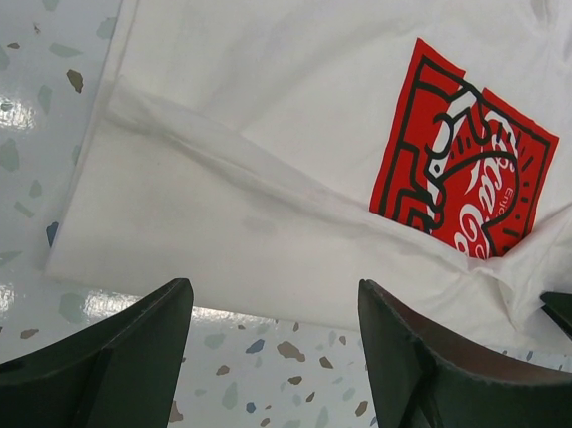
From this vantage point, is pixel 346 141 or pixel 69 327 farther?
pixel 346 141

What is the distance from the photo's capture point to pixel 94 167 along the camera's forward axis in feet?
0.756

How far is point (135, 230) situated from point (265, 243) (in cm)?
9.1

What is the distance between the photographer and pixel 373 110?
324 mm

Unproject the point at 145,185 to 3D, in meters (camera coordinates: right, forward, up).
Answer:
(-0.088, 0.245, 0.018)

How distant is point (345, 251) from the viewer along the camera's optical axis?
12.84 inches

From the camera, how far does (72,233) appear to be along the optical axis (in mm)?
228

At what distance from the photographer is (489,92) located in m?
0.393

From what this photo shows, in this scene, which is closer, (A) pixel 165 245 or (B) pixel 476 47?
(A) pixel 165 245

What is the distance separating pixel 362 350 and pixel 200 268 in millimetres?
174

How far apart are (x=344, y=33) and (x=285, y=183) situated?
0.417ft

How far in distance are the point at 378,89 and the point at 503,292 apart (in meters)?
0.288

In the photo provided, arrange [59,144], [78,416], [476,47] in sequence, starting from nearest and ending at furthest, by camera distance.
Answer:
[78,416] < [59,144] < [476,47]

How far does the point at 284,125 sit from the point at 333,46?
2.99 inches

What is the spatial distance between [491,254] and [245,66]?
13.33 inches

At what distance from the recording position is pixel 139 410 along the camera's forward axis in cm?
9.5

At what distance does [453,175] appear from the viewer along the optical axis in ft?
1.250

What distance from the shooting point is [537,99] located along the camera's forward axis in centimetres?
43.5

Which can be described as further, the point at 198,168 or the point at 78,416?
the point at 198,168

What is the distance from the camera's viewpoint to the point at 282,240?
0.296m

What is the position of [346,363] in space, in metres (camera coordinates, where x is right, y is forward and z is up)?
(0.054, 0.341, -0.133)

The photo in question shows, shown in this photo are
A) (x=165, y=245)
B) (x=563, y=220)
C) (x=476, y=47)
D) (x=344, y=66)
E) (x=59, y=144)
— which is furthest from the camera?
(x=563, y=220)

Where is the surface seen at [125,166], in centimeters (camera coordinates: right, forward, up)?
(-9.8, 23.8, 2.9)
